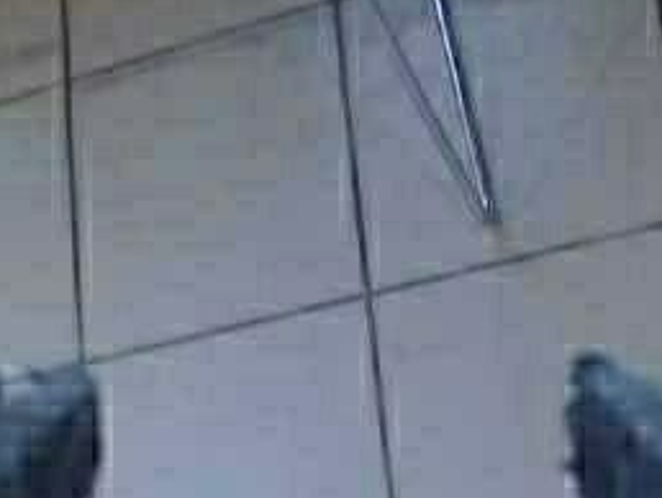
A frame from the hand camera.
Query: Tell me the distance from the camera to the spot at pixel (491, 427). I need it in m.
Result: 1.31 meters
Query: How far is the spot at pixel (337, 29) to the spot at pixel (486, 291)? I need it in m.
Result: 0.28 meters
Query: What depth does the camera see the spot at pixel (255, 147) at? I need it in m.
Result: 1.46 meters
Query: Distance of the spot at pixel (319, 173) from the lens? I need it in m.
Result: 1.43 meters
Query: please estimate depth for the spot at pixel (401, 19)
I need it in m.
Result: 1.44 meters
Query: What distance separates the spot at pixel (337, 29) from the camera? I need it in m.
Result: 1.46 meters
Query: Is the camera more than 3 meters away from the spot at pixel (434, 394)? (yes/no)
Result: No
